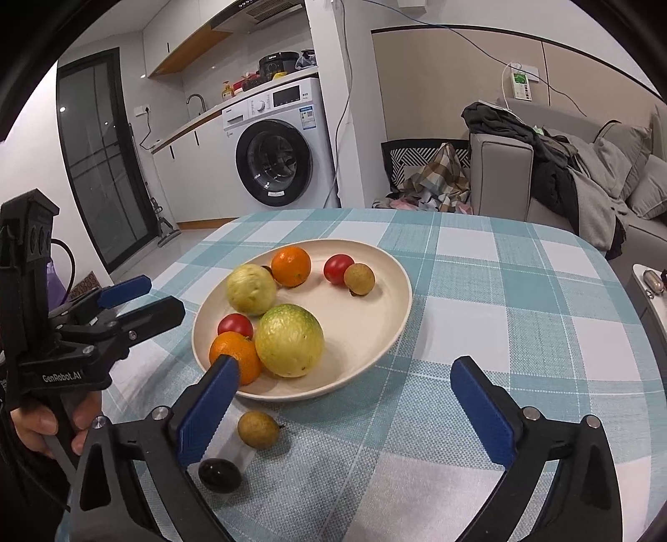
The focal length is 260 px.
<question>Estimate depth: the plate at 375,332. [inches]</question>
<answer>That's 7.9 in.</answer>
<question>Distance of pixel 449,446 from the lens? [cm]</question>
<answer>It's 12.3 cm away.</answer>
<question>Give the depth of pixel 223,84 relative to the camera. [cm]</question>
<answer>I'd say 141.9 cm.</answer>
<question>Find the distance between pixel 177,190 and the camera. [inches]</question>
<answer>Approximately 68.0 in.</answer>
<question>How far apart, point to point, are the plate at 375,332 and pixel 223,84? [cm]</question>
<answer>They're about 234.6 cm apart.</answer>
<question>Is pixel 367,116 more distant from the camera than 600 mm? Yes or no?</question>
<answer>Yes.</answer>
